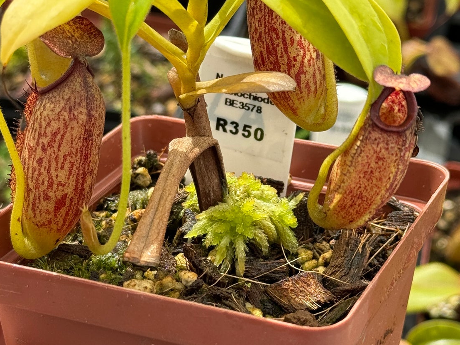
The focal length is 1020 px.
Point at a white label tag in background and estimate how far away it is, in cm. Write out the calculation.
Pixel: (245, 117)
Edges: (215, 41), (272, 178)
Span in the image = sqrt((272 - 215)^2 + (178 - 41)^2) = 148 px
Real span: about 3.8 cm
Distance from the camera = focal length * real span / span in the image = 1020 * 3.8 / 148 = 26.2 cm
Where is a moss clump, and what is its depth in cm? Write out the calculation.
Pixel: (245, 220)
Edges: (186, 234), (292, 213)
Span in the image = sqrt((292 - 186)^2 + (234 - 213)^2) = 108 px
Real span: about 2.5 cm
Distance from the camera = focal length * real span / span in the image = 1020 * 2.5 / 108 = 23.6 cm
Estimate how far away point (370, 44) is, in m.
0.212
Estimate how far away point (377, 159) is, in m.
0.223
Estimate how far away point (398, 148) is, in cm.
22.2
